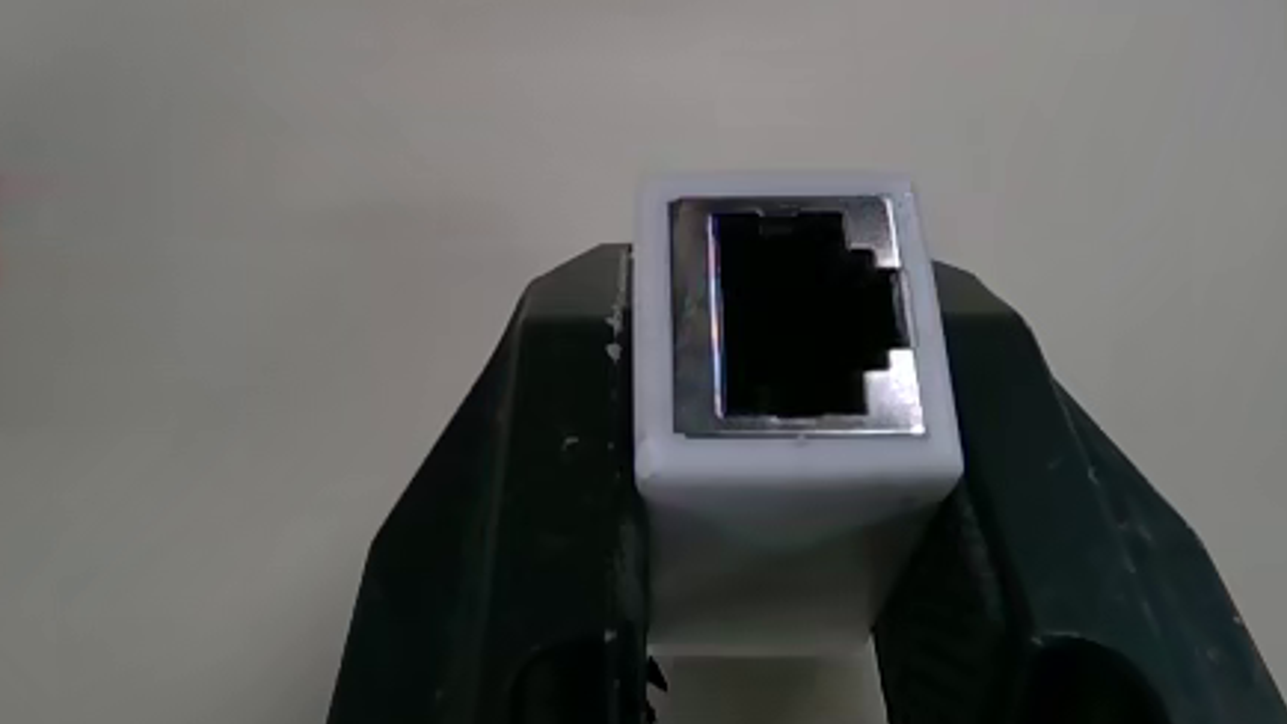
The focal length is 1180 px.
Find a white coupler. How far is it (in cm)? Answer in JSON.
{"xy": [796, 488], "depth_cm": 6.6}
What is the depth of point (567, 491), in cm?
6.5
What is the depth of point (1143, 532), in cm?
6.5
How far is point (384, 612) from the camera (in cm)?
6.2
